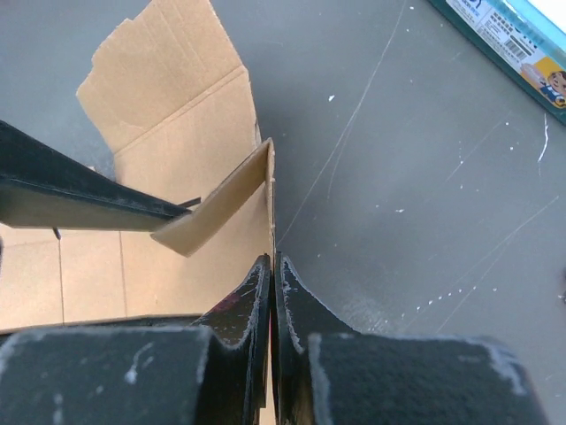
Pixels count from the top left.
Check which of the spot at pixel [359, 37] and the spot at pixel [169, 17] is farther from the camera. The spot at pixel [359, 37] sits farther back.
What's the distance from my viewpoint to the spot at pixel [149, 92]? [cm] Close to 23.2cm.
quick q: the spot at pixel [493, 376] farther from cam than the spot at pixel [459, 155]? No.
What is the direct line distance between the spot at pixel [169, 17] and the spot at pixel [359, 37]? [cm] That's roughly 17.6cm.
depth from camera for the spot at pixel [364, 330]
[cm] About 28.4cm from the camera.
Estimate depth: the spot at pixel [359, 185]. [cm] It's roughly 29.3cm from the lens.
Measure how far the spot at pixel [364, 330] and the spot at pixel [459, 155] are from each other. [cm] About 16.6cm.
